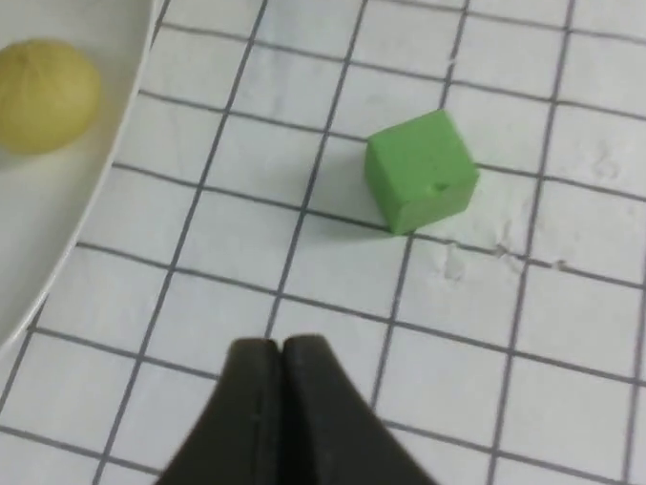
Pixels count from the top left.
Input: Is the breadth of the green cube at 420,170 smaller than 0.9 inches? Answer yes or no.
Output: no
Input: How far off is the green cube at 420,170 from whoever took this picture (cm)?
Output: 34.6 centimetres
